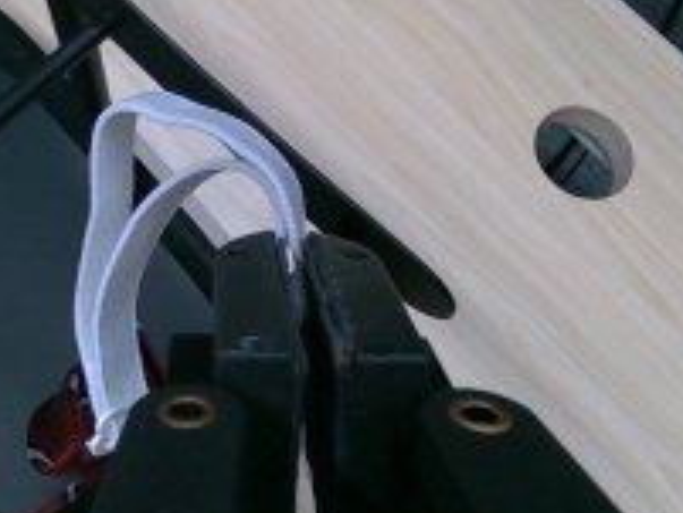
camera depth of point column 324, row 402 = 0.083 m
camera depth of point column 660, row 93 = 0.404 m
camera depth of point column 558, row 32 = 0.402 m
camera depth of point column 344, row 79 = 0.366 m
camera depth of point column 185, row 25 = 0.357 m
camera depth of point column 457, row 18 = 0.390 m
